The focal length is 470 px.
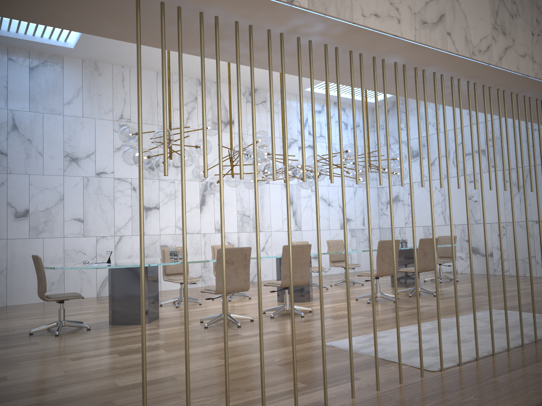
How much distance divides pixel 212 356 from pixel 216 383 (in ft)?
2.85

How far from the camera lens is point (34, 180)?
9.20 metres

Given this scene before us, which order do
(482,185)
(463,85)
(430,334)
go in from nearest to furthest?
(482,185), (463,85), (430,334)

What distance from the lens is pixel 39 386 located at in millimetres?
3696

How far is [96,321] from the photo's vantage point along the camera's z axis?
263 inches

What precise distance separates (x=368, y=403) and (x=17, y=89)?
29.5 feet

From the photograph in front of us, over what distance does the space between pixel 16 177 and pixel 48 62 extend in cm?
245

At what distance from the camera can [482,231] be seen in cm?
1159

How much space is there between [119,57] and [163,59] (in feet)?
26.4

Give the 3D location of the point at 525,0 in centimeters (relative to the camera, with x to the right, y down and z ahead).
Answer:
(237, -189, 438)

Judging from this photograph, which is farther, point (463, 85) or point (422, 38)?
point (463, 85)

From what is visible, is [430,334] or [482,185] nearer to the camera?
[482,185]

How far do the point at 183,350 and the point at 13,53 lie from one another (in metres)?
7.53

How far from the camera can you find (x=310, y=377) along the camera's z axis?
145 inches

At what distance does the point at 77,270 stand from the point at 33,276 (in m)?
0.81

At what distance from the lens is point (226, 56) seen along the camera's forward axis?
3583mm

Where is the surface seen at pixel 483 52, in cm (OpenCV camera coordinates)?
(177, -126, 392)

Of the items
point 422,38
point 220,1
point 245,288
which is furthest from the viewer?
point 245,288

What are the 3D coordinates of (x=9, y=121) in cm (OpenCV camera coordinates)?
(-504, -157, 905)

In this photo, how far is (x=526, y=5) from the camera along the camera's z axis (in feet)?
14.4

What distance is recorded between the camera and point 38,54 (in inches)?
371

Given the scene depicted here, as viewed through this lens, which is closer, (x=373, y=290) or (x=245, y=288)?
(x=373, y=290)

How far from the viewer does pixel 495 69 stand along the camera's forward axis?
4100 millimetres
